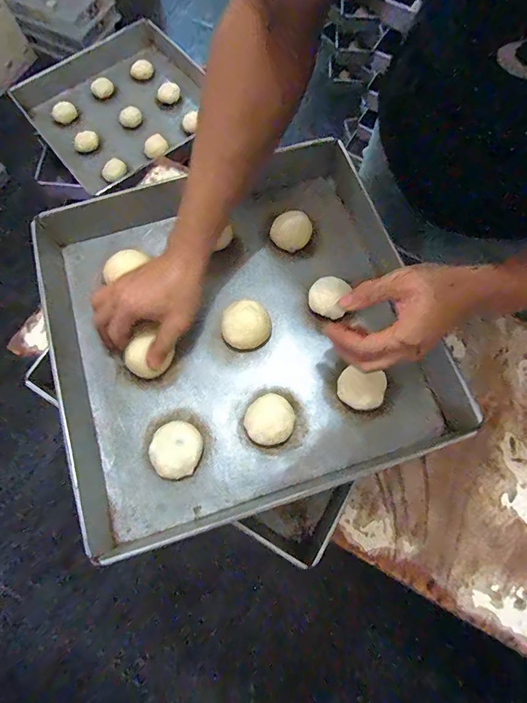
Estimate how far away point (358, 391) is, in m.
0.43
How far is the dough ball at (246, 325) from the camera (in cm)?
47.5
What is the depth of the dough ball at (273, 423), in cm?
43.9
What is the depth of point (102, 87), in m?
0.99
